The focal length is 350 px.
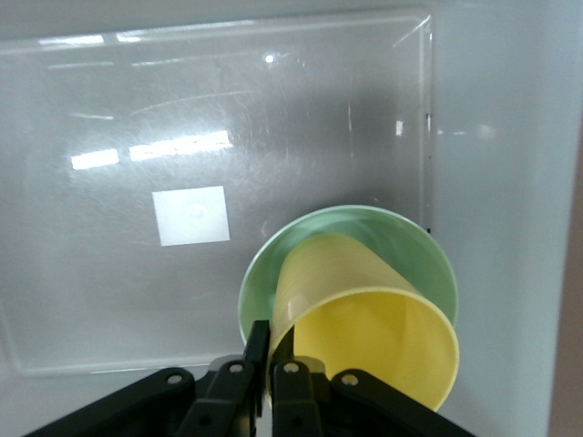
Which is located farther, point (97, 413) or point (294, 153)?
point (294, 153)

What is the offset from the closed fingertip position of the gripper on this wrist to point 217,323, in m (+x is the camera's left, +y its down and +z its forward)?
(0.043, 0.008, 0.079)

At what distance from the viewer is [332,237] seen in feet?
0.690

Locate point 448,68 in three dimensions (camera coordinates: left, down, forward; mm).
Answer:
(-91, -90, 206)

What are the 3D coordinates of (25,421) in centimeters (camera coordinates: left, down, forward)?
(16.8, 12.5, 21.9)

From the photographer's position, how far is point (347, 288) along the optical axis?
0.127 metres

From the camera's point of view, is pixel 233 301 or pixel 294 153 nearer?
pixel 294 153

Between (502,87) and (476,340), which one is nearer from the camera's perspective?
(502,87)

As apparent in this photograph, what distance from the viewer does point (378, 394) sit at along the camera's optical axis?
10.3 centimetres

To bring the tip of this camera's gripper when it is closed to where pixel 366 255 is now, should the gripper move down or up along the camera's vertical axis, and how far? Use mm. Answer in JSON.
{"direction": "up", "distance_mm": 46}

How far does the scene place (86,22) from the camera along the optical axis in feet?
0.617

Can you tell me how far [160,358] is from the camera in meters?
0.249

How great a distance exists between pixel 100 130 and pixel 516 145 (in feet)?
0.835

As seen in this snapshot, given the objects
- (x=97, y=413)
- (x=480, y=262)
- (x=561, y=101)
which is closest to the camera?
(x=97, y=413)

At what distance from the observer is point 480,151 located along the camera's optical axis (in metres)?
0.219

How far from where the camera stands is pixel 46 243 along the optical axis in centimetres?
22.7

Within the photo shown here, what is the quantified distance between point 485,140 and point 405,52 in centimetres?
7.3

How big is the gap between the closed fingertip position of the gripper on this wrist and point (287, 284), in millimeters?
34

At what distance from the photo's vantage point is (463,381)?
0.851 feet

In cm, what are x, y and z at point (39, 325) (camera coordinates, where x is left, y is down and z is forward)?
(17.6, 7.1, 24.1)

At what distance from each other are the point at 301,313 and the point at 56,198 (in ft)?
0.607

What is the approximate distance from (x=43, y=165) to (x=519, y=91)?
290 millimetres

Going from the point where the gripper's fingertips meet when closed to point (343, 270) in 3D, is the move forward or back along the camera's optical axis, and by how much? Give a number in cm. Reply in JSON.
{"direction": "back", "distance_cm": 1.9}

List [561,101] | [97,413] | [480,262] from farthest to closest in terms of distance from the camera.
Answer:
1. [480,262]
2. [561,101]
3. [97,413]

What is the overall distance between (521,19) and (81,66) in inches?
9.72

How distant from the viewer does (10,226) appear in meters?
0.224

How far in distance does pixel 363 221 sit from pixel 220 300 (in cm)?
10.9
